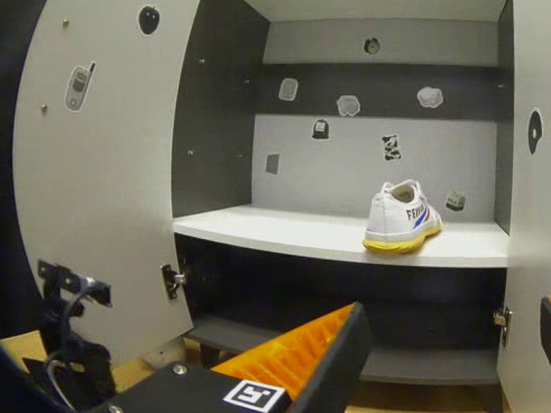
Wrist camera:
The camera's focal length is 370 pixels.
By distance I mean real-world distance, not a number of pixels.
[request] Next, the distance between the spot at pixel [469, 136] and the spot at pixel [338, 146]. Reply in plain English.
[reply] The Euclidean distance from the spot at pixel [469, 136] to the spot at pixel [338, 146] measures 10.2 inches.
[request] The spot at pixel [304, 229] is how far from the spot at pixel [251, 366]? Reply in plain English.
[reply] Straight-line distance, the spot at pixel [251, 366] to the spot at pixel [304, 229]: 17.8 inches.
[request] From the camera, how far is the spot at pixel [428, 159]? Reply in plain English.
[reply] The camera sees the spot at pixel [428, 159] at a depth of 24.3 inches.
